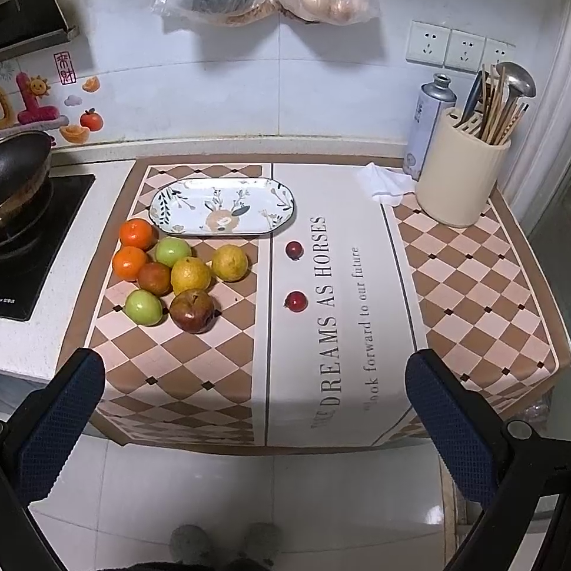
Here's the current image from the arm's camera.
Question: I'm trying to figure out if the deer-print plate or the green apple near [143, 305] is closer to the camera. Which?
Answer: The green apple

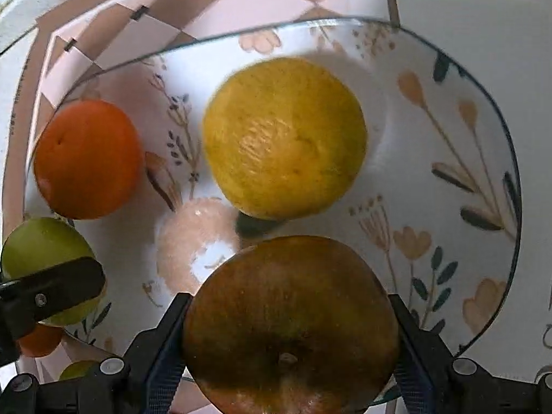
Question: I'm trying to figure out if the yellow citrus near [284, 127] or the green fruit near [43, 242] is closer to the camera. Which?
Answer: The yellow citrus

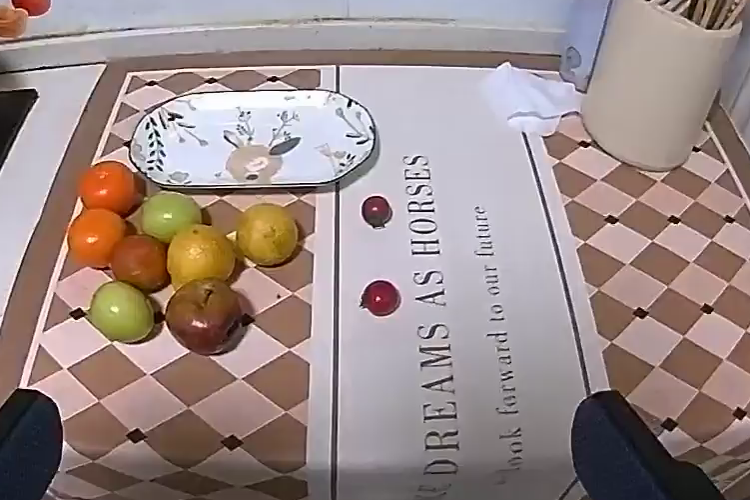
Question: I'm trying to figure out if the green apple near [117, 308] or the deer-print plate is closer to the camera. Which?
Answer: The green apple

